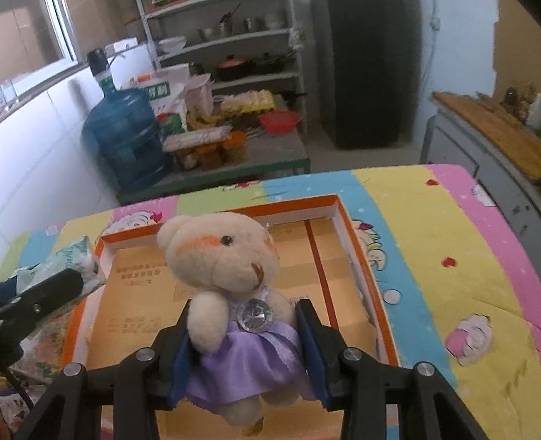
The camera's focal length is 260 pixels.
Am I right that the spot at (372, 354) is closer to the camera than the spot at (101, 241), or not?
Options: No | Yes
Yes

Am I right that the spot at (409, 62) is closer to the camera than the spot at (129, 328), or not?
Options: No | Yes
No

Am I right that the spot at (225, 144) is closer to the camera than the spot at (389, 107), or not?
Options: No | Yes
Yes

